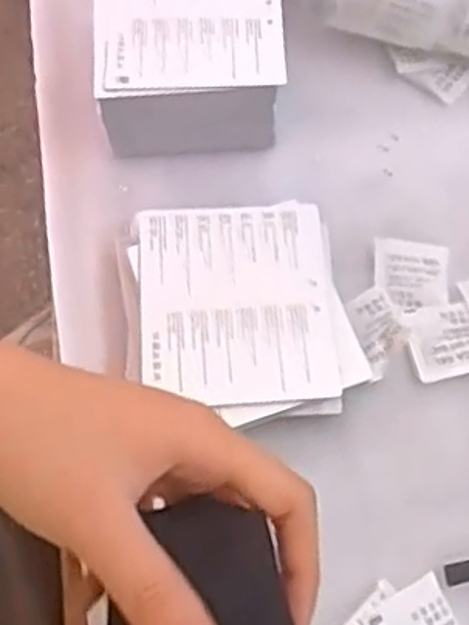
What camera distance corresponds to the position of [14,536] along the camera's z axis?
0.485 meters

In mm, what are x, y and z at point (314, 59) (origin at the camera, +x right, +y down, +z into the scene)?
(48, -151, 515)

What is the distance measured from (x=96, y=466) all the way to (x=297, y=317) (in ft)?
0.551

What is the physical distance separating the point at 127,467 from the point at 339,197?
242mm

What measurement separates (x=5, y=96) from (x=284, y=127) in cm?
103.0

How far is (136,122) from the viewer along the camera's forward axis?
0.451 m

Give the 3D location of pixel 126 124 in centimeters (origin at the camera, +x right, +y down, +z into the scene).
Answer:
(-5.6, -9.7, 45.3)

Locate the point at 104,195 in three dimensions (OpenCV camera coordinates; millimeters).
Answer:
(-70, -63, 477)

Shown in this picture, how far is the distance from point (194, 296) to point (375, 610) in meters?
0.159

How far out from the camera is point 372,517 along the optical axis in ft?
1.383

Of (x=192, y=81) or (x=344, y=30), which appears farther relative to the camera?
(x=344, y=30)

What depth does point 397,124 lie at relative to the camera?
19.58 inches

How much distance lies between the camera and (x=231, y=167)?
1.595 ft

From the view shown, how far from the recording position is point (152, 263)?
0.433 meters

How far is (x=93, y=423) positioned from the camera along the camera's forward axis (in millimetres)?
291

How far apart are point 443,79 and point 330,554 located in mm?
274

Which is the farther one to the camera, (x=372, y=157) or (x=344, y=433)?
(x=372, y=157)

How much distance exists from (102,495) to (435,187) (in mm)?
281

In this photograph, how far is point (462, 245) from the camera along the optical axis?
470mm

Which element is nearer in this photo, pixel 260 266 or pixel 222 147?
pixel 260 266

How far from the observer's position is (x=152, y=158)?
48.5cm
